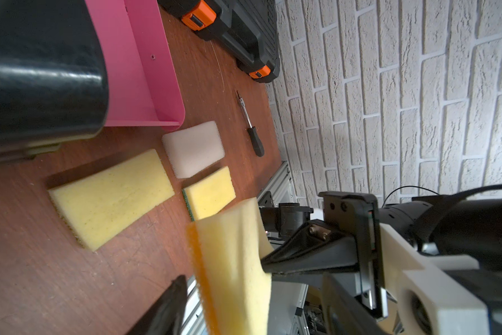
If this photo were printed on thin paper and viewed from the printed side, on which side would the yellow sponge seen at (101, 203) be: left or right?
left

Moving the white sponge seen at (193, 145) and the yellow sponge seen at (101, 203) only sideways so that one eclipses the other as seen from the camera, which gets eclipsed, the white sponge seen at (193, 145) or the yellow sponge seen at (101, 203)?
the white sponge

Rebuilding this photo as paper cutout layers, should the yellow sponge seen at (101, 203) be placed behind the white sponge seen at (193, 145)?
no

Taking x to grow rightward, would the offset dx = x_centre - x_object for the yellow sponge seen at (101, 203) be positive or negative?
positive

